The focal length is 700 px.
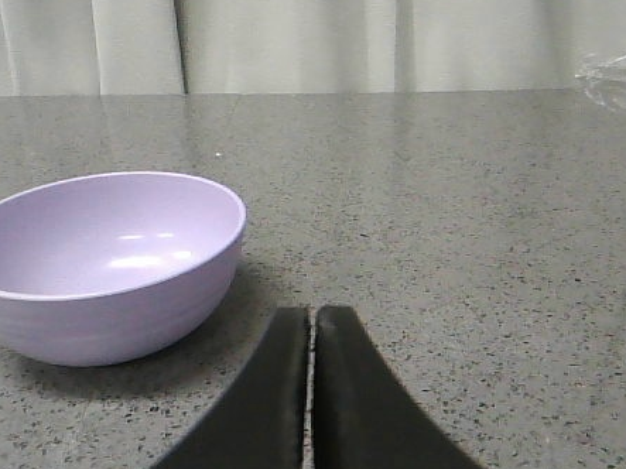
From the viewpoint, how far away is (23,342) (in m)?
0.291

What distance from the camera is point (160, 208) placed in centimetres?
38.1

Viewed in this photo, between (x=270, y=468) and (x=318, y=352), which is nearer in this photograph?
(x=270, y=468)

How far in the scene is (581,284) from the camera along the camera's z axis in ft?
1.264

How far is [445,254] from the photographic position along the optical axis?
0.420 m

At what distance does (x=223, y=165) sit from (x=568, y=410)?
34.6cm

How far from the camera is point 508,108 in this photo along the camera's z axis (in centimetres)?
70.2

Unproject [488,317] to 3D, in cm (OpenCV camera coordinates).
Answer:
(8.8, 4.1, 35.9)

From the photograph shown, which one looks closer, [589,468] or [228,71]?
[589,468]

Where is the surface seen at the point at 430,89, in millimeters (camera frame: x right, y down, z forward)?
(131, -162, 780)

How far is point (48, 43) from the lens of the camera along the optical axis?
0.764 meters

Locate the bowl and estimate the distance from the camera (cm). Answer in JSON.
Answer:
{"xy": [96, 264], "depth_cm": 37.4}

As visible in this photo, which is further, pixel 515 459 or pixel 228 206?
pixel 228 206

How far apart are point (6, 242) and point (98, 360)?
0.304 ft

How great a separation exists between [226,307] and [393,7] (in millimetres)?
487

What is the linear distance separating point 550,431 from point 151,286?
0.544ft

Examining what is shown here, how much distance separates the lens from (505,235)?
0.441 meters

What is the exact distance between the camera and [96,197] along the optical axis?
379 mm
